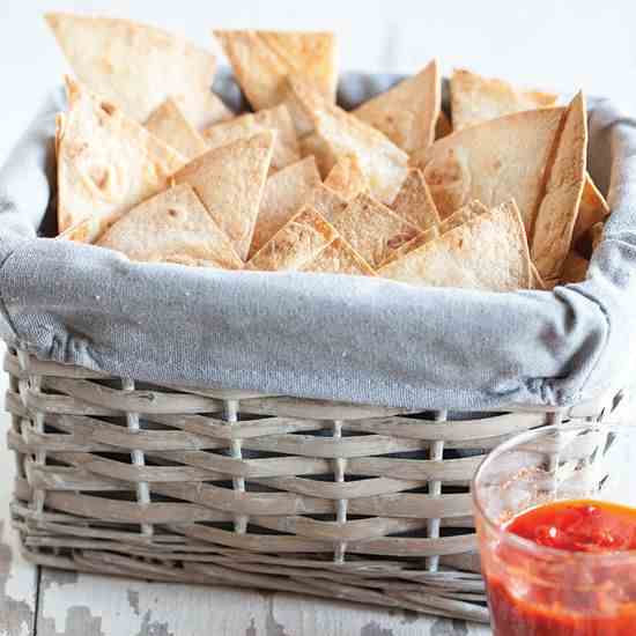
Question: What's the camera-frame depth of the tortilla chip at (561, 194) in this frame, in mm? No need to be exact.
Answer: Roughly 814 millimeters

